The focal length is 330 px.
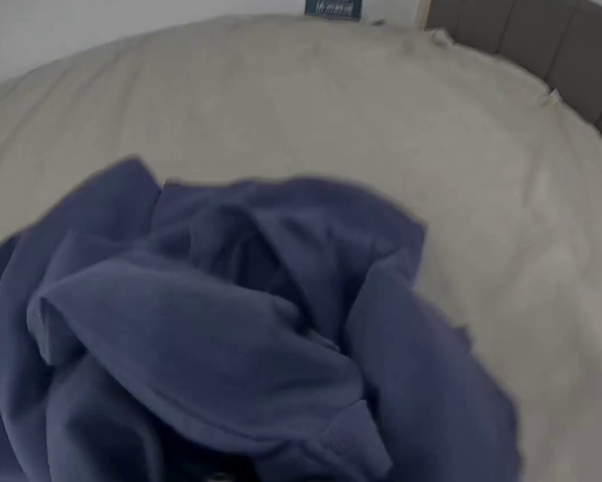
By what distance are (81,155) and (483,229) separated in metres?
0.333

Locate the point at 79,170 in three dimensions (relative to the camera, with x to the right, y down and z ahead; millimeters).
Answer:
(-178, -69, 228)

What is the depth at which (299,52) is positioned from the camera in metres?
0.466

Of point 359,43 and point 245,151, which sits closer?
point 245,151

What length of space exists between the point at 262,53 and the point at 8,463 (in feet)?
1.781

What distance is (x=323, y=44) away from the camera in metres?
0.519

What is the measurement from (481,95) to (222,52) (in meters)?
0.395

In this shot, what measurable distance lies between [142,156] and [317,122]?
155 millimetres

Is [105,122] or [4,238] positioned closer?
[4,238]

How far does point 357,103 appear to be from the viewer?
33.5cm

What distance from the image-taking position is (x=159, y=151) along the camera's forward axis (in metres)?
0.246

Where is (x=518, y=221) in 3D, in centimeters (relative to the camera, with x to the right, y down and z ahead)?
(18.2, -2.6, 23.9)

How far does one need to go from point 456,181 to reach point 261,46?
1.311 ft

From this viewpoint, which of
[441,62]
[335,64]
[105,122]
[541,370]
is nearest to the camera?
[541,370]

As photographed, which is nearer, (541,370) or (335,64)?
(541,370)

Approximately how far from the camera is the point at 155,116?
29.0cm

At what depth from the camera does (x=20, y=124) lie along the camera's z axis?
30.3 cm

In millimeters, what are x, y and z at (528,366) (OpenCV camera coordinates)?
(138, 65, 154)

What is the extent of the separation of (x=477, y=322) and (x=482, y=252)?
0.060m

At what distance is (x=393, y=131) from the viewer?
30.0cm

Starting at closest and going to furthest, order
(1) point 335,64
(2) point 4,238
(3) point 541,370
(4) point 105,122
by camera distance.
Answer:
(3) point 541,370
(2) point 4,238
(4) point 105,122
(1) point 335,64

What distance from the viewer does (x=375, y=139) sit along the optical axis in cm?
28.5

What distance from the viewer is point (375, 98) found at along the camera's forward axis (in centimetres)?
35.1
